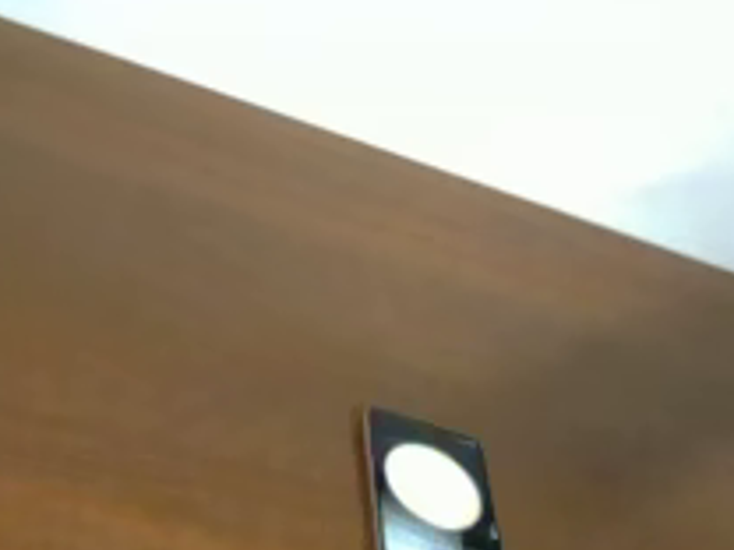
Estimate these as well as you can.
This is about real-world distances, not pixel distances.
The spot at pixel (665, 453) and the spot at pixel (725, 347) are 6.9 in apart.
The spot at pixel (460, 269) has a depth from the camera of 32.4 in.
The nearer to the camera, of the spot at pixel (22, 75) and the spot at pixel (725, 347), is the spot at pixel (22, 75).
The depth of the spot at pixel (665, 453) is 30.2 in.
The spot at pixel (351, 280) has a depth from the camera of 29.5 in.
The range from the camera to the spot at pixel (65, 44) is 32.0 in.
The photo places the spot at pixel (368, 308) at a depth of 29.0 in.
